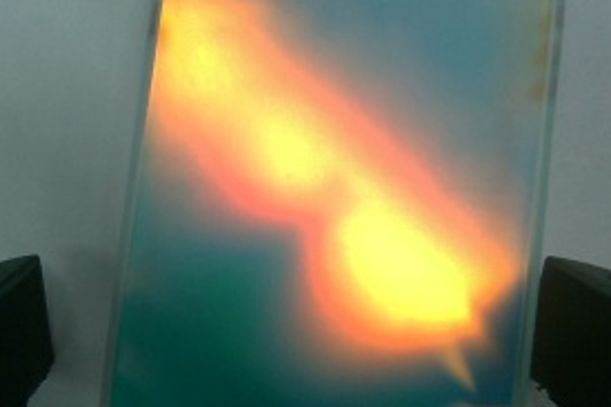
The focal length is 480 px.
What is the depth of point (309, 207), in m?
0.08
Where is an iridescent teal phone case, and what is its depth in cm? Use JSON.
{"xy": [316, 368], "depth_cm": 8.3}
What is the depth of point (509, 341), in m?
0.08
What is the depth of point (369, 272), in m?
0.08
